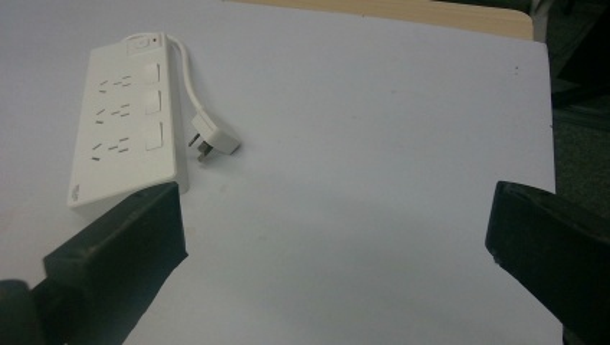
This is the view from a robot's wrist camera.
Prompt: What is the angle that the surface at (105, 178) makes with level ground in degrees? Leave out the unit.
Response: 1

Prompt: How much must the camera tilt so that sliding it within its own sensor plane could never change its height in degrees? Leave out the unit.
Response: 34

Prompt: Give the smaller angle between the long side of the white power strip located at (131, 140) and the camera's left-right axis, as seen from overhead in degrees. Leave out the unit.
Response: 73

